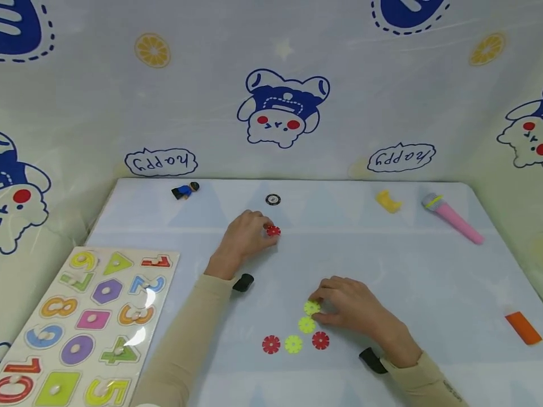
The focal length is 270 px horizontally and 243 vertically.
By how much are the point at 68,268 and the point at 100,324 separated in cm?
15.3

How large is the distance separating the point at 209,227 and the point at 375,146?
1.533 ft

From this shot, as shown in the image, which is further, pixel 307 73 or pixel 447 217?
pixel 447 217

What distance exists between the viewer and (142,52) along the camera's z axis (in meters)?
0.498

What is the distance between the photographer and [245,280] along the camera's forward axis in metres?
0.526

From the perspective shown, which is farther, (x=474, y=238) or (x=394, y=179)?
(x=394, y=179)

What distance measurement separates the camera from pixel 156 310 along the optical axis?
521mm

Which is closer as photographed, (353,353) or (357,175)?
(353,353)

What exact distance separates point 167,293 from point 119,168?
38.6 centimetres

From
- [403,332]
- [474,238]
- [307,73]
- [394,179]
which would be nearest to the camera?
[403,332]

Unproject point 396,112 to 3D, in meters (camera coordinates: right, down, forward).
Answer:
(0.288, -0.233, 0.588)

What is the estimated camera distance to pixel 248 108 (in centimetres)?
58.5

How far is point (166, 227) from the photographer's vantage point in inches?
25.00

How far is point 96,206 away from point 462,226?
915 mm

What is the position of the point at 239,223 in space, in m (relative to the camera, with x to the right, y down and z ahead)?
(-0.064, 0.045, 0.544)

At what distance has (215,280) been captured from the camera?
1.524 ft

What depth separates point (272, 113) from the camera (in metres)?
0.600

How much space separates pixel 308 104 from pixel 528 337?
2.253 feet

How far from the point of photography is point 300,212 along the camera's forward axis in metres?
0.665

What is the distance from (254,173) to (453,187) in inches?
22.64

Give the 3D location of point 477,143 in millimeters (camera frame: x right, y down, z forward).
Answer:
(534, -174, 646)

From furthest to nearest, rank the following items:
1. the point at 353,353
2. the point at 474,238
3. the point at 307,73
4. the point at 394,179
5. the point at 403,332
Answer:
the point at 394,179 → the point at 474,238 → the point at 307,73 → the point at 353,353 → the point at 403,332

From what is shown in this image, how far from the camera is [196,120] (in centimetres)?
61.5
